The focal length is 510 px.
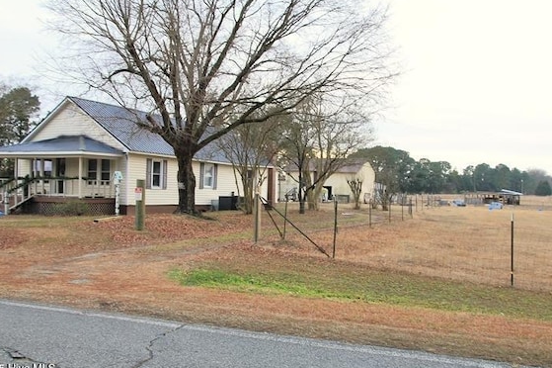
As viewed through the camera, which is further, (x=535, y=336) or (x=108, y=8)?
(x=108, y=8)

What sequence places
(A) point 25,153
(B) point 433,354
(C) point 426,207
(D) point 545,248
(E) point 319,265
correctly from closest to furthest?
(B) point 433,354
(E) point 319,265
(D) point 545,248
(A) point 25,153
(C) point 426,207

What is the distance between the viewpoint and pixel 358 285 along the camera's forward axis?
10080 mm

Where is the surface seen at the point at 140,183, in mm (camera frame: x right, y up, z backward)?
(-4445, 18, -16943)

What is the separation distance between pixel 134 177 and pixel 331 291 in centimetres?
1799

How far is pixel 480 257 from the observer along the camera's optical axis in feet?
50.1

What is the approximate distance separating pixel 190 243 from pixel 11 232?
16.8 ft

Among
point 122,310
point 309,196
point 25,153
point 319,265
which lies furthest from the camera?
point 309,196

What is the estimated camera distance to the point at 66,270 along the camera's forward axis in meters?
9.95

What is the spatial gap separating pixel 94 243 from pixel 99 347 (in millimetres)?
9810

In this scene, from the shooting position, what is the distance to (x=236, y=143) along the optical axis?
2797 cm

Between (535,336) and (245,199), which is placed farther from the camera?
(245,199)

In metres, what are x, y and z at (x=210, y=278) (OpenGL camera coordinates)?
(-1.23, -1.78, -9.72)

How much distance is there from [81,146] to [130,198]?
3.31 metres

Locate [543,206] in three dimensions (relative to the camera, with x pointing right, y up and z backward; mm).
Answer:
(39787, -3301, -75802)

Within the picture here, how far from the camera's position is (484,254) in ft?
52.4

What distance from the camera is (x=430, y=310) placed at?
754 centimetres

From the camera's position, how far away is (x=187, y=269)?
1047 centimetres

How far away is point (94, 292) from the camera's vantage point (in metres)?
7.63

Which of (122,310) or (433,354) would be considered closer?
(433,354)

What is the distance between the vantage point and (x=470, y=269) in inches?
511

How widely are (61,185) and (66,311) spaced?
20327 millimetres

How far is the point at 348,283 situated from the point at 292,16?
12089mm
